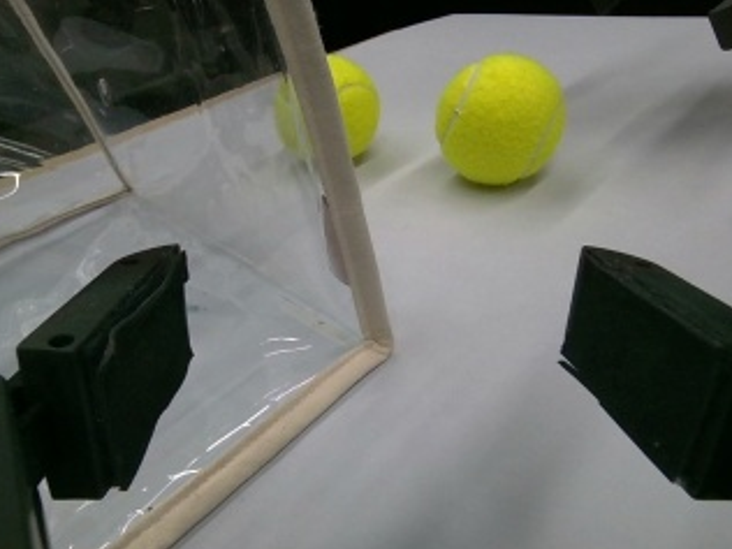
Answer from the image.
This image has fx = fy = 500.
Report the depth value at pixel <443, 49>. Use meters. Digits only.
0.552
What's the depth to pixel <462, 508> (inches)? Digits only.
5.5
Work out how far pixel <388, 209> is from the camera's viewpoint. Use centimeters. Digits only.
27.9
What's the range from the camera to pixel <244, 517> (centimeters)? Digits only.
14.3
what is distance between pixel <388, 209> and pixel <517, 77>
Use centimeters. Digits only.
9.2
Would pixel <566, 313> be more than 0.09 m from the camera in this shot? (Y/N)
Y
